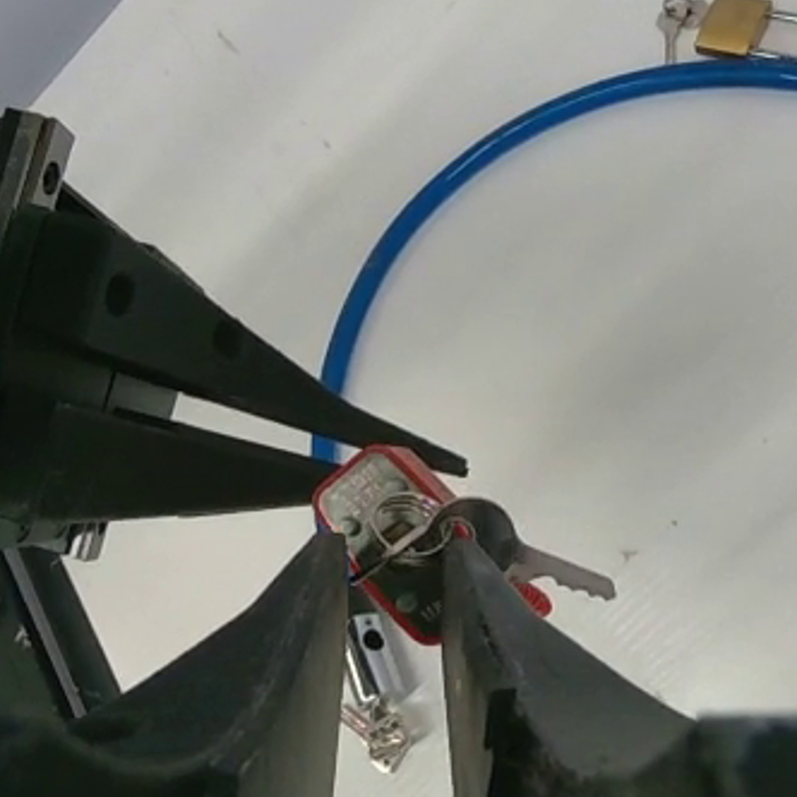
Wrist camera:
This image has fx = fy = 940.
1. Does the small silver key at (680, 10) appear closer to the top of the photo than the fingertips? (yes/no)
Yes.
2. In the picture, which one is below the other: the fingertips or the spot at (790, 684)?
The spot at (790, 684) appears below the fingertips in the picture.
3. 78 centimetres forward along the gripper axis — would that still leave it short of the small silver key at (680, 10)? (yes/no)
no
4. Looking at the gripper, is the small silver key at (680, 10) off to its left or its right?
The side of the gripper that the small silver key at (680, 10) is on is the right.
